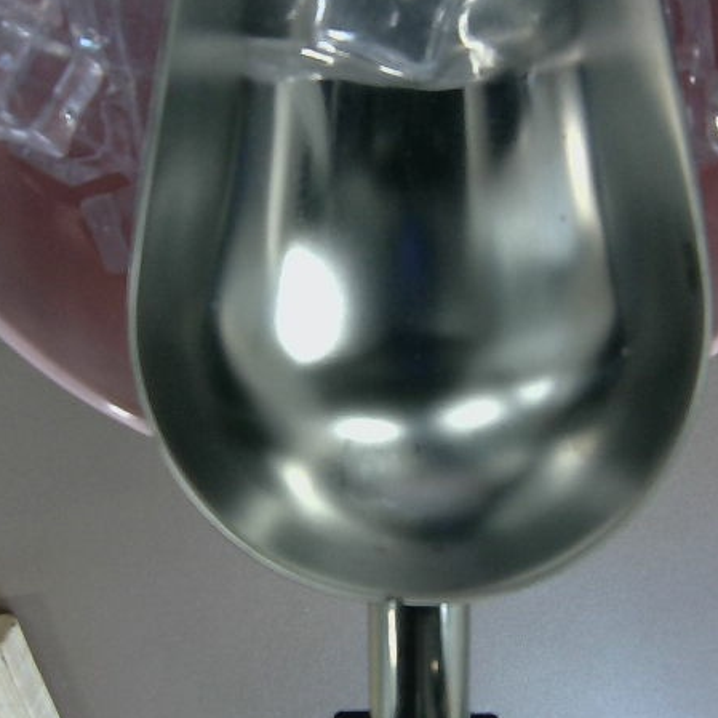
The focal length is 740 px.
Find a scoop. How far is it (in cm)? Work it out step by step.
Position in the image: (419, 309)
Edge pixels: (135, 353), (706, 353)
Span in the image = 706 - 135 = 571 px
Physical span ≈ 10.5 cm
Depth = focal length * physical span / span in the image = 740 * 10.5 / 571 = 13.6 cm
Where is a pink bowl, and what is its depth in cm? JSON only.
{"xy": [0, 232], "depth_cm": 16.5}
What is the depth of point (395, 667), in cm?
11.9
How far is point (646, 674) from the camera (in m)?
0.313
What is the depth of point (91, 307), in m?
0.174
